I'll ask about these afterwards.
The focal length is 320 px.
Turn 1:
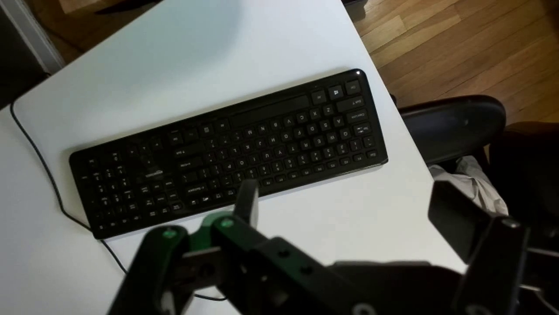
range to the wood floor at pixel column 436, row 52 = 114 centimeters.
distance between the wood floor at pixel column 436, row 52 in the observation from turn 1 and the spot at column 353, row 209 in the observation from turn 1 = 91 centimeters.
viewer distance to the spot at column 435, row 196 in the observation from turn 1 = 16 centimeters.
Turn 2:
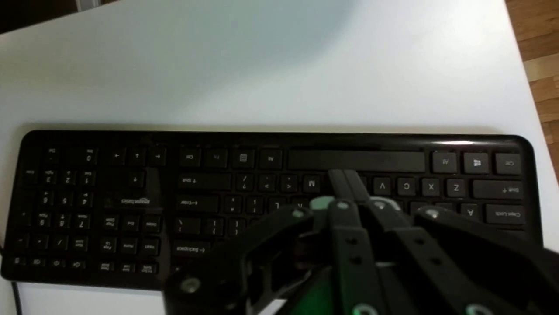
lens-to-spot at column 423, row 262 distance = 9 centimeters.
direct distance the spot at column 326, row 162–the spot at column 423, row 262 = 18 centimeters.
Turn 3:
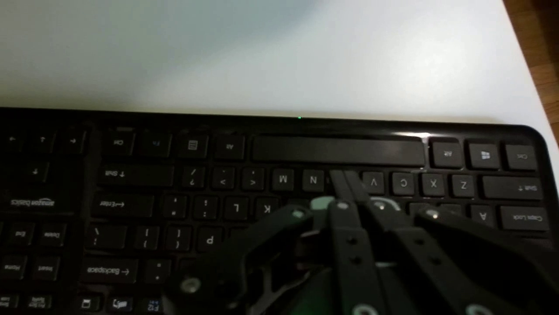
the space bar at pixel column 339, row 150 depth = 21 centimeters.
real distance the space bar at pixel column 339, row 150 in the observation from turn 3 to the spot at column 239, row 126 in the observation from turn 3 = 7 centimeters.
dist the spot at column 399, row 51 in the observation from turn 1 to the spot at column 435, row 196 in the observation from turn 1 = 112 centimeters.
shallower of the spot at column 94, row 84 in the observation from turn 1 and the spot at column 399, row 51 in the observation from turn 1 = The spot at column 94, row 84 in the observation from turn 1.
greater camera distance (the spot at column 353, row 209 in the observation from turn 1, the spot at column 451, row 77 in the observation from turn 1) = The spot at column 451, row 77 in the observation from turn 1.
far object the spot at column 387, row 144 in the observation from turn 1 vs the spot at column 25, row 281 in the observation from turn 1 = The spot at column 25, row 281 in the observation from turn 1.
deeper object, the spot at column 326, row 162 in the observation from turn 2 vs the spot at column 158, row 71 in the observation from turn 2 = The spot at column 158, row 71 in the observation from turn 2.
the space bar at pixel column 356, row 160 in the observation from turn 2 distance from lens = 27 centimeters.
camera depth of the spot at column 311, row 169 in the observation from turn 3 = 20 centimeters.
